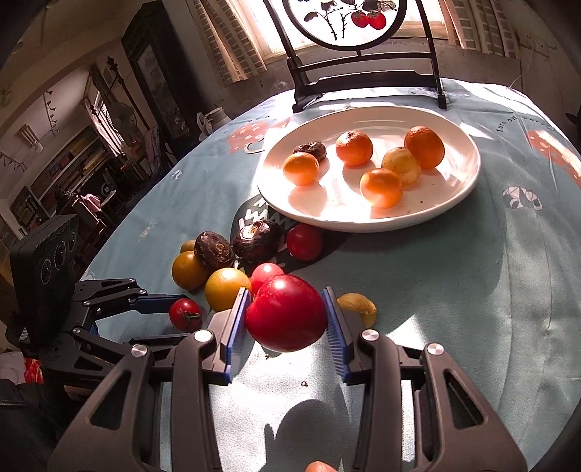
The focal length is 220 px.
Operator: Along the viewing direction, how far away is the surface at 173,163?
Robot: The distance between the lens and the surface at 173,163 is 1.836 m.
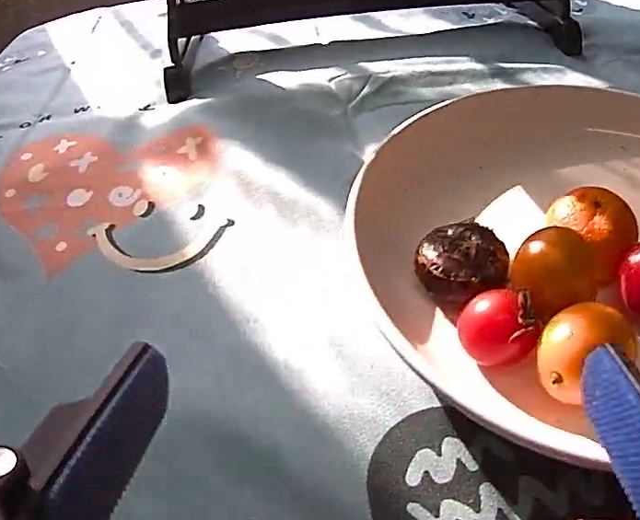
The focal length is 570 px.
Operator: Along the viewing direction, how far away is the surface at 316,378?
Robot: The distance between the lens and the surface at 316,378 is 0.228 m.
